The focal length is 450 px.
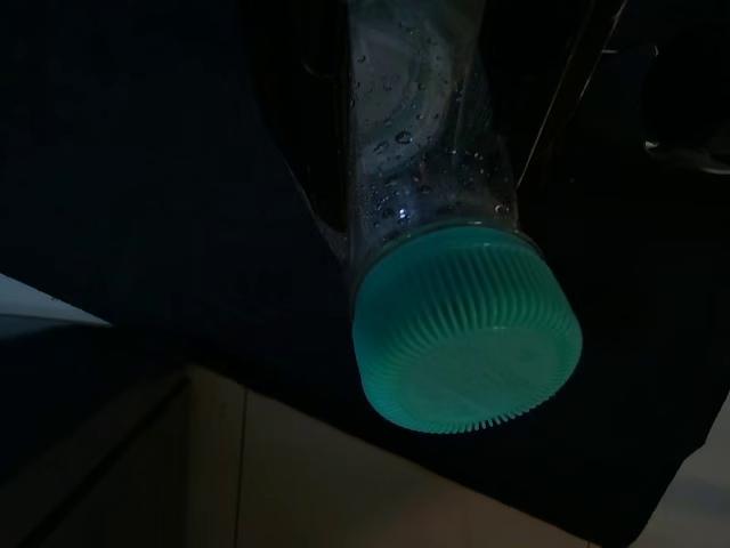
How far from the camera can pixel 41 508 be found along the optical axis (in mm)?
365

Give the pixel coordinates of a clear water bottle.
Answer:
(423,171)

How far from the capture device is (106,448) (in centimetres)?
47.5
